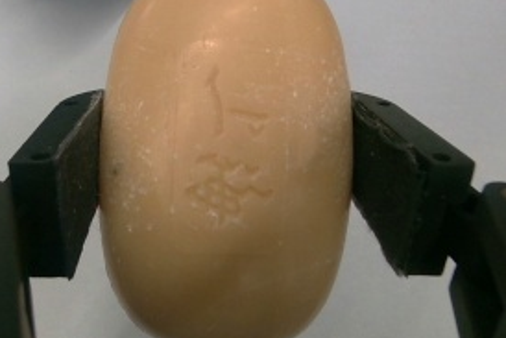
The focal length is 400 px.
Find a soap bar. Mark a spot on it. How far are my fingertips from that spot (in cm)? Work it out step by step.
Where the fingertips would meet: at (215, 112), depth: about 10.8 cm
Soap bar: at (226, 135), depth: about 8.1 cm
Forward = object depth - fingertip depth = 8.1 - 10.8 = -2.7 cm
Right of the fingertips: about 0.1 cm
Down from the fingertips: about 0.6 cm
Total distance = sqrt(forward^2 + right^2 + down^2) = sqrt((-2.7)^2 + 0.1^2 + 0.6^2) = 2.8 cm
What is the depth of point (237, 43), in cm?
8.5
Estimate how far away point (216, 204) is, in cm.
8.0
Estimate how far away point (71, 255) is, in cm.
8.0
